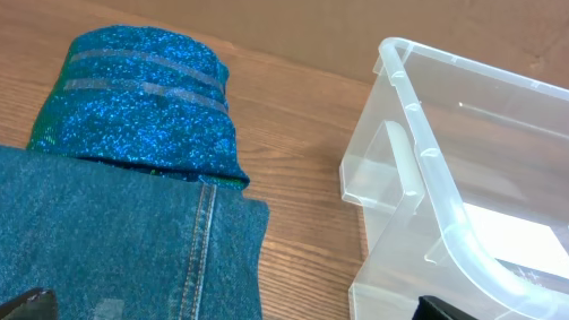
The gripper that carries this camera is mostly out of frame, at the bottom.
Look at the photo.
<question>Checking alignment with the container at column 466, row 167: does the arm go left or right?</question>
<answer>right</answer>
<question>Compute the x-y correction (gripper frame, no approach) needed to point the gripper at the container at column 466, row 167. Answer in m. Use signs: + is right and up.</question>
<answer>(0.249, -0.088)</answer>
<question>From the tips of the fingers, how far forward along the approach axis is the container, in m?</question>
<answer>0.288</answer>
